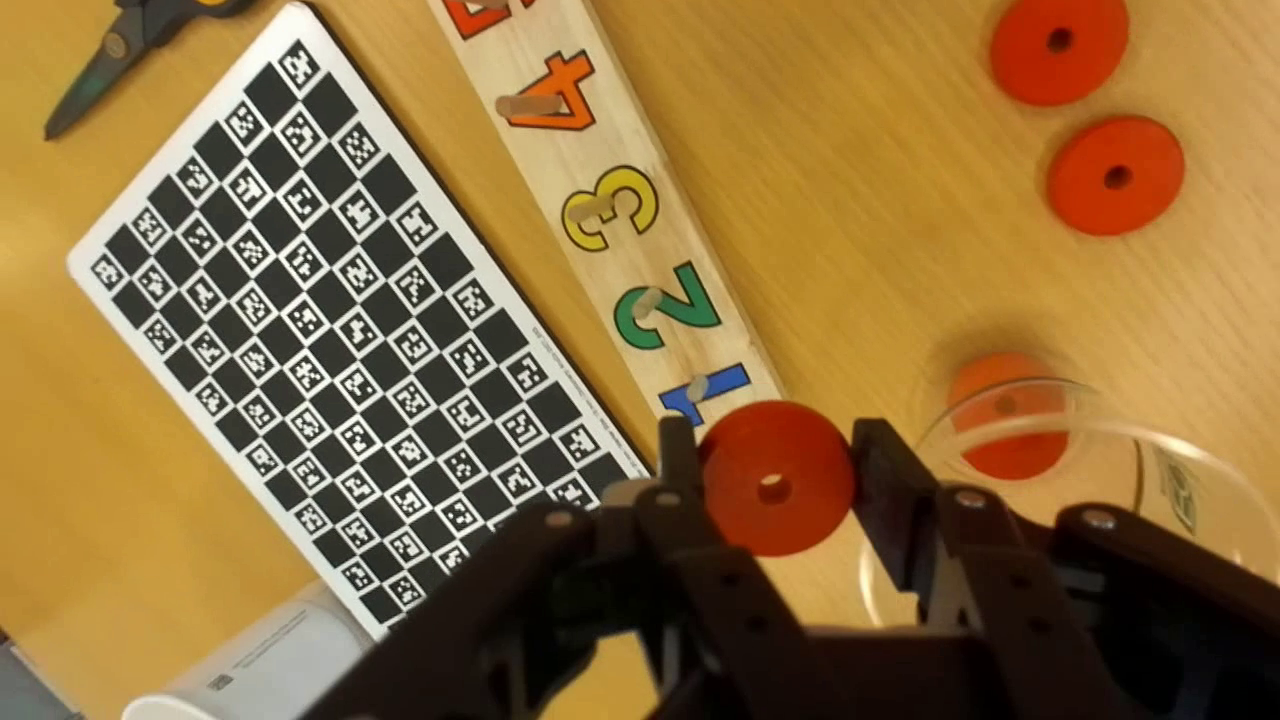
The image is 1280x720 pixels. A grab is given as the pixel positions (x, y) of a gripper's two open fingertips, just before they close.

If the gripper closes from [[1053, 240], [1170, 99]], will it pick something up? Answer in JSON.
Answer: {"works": true}

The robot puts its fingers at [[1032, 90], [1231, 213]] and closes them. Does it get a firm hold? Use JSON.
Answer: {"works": false, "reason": "blocked"}

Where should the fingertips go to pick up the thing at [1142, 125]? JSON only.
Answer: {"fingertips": [[1050, 252], [1179, 86]]}

